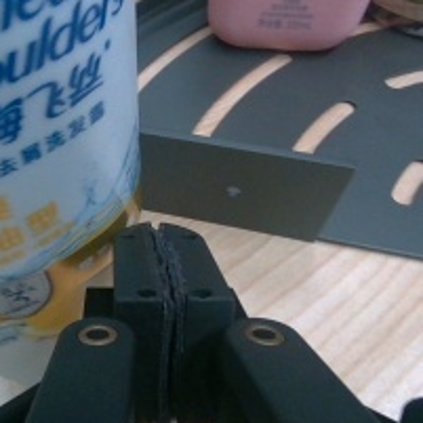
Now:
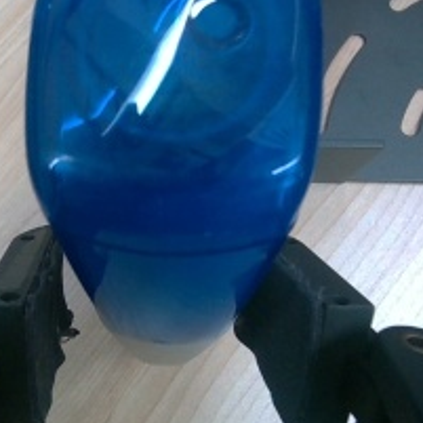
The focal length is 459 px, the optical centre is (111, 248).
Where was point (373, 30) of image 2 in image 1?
[365, 100]
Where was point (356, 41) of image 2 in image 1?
[345, 107]
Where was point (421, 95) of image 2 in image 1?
[418, 168]
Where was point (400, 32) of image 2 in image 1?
[396, 106]
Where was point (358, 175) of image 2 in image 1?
[334, 236]
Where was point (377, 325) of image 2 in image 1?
out of view
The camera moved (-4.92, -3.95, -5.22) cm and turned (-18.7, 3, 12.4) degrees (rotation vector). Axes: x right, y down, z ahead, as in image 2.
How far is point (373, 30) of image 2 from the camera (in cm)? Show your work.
Same point in image 1: (365, 100)
Lens distortion: small
Corrected for the turn = (365, 100) rotated by (18.7, -3, -12.4) degrees = (321, -147)
Parallax in y = -147 − 30 = -177 px
Pixels from centre = -147 − 248 = -395 px
Depth = (focal length × move down − pixels from centre × move ahead) ÷ parallax = (459 × (-3.95) − (-395) × (-5.22)) ÷ (-177) = (-1813.05 − 2061.9) ÷ (-177) = -3874.95 ÷ (-177) = 21.9 cm
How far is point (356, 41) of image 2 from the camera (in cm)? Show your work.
Same point in image 1: (345, 107)
Lens distortion: small
Corrected for the turn = (345, 107) rotated by (18.7, -3, -12.4) degrees = (299, -132)
Parallax in y = -132 − 41 = -173 px
Pixels from centre = -132 − 248 = -380 px
Depth = (focal length × move down − pixels from centre × move ahead) ÷ parallax = (459 × (-3.95) − (-380) × (-5.22)) ÷ (-173) = (-1813.05 − 1983.6) ÷ (-173) = -3796.65 ÷ (-173) = 21.9 cm
